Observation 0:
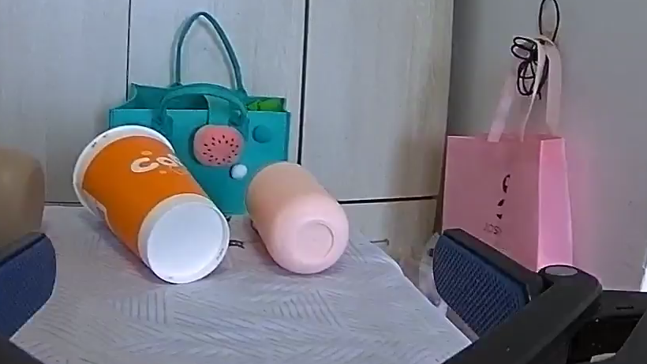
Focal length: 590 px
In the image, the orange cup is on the left.
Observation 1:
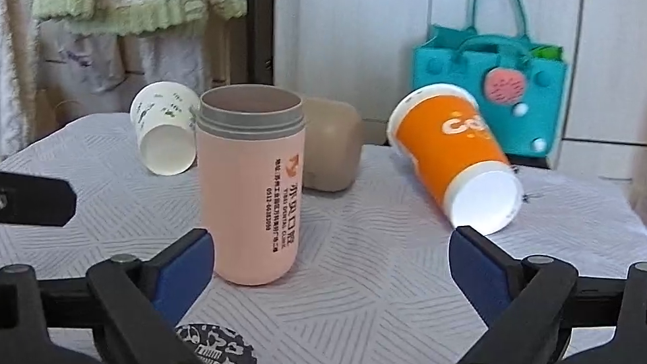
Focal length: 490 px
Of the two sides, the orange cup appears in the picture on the right.
